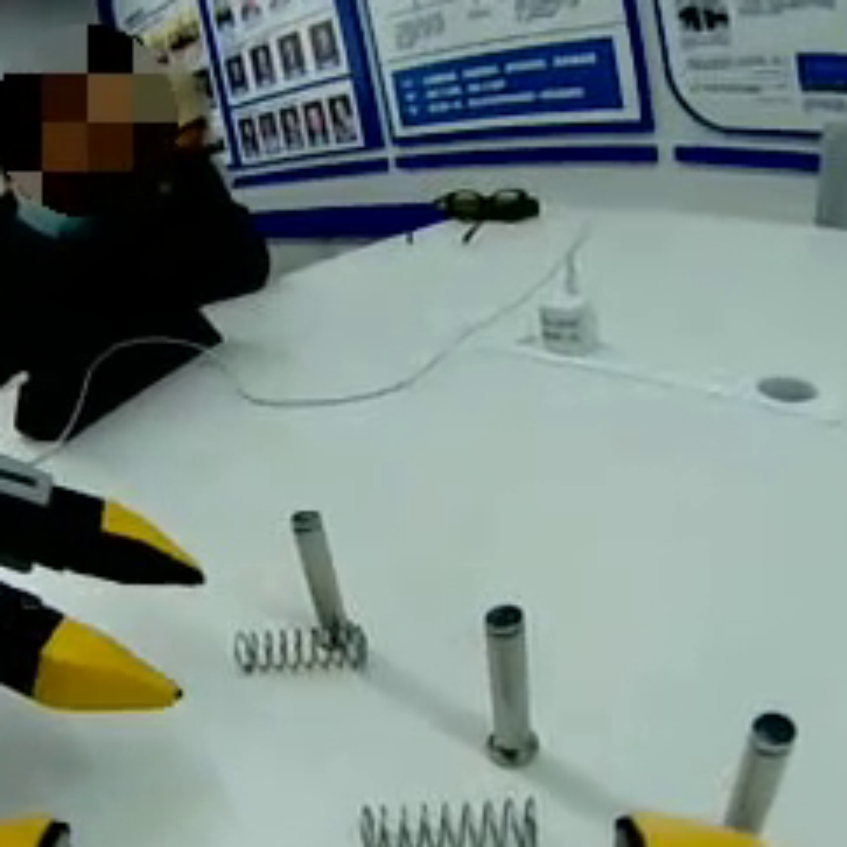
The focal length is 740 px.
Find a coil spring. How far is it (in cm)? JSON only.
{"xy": [288, 645], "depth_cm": 29.8}
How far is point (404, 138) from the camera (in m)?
2.815
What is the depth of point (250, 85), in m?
3.352
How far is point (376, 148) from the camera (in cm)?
296.1
